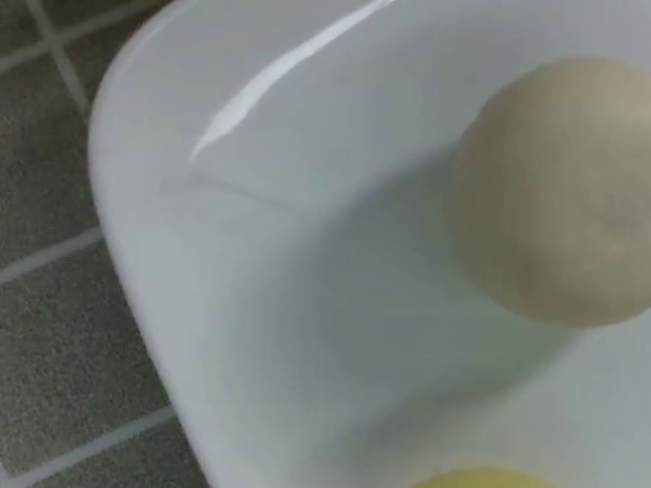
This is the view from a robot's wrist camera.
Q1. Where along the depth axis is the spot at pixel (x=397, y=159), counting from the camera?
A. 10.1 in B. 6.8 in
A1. A. 10.1 in

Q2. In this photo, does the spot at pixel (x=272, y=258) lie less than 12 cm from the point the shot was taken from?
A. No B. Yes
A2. A. No

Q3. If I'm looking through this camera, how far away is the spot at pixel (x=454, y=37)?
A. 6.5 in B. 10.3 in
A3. B. 10.3 in

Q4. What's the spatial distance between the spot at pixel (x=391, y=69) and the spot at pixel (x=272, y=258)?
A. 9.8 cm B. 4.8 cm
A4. B. 4.8 cm

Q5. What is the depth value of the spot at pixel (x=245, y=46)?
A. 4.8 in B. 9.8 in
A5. B. 9.8 in

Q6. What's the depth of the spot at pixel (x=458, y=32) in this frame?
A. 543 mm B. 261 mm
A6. B. 261 mm

